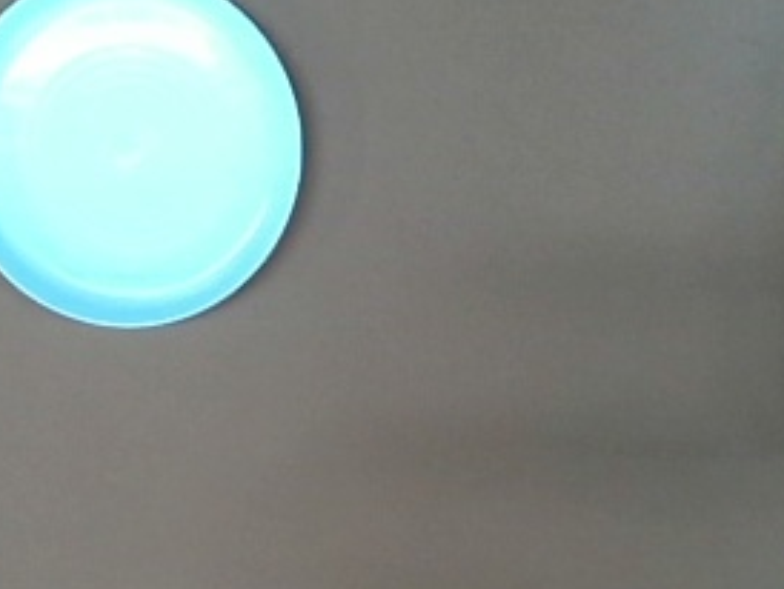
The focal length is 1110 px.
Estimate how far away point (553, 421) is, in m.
0.607
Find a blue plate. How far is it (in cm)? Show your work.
Pixel: (127, 121)
Edge pixels: (1, 270), (250, 21)
Apparent span = √((250 − 1)² + (270 − 21)²) = 352 px
Real span ≈ 18.5 cm
Distance from the camera = focal length × real span / apparent span = 1110 × 18.5 / 352 = 58.3 cm
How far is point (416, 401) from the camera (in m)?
0.610
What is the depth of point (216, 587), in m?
0.645
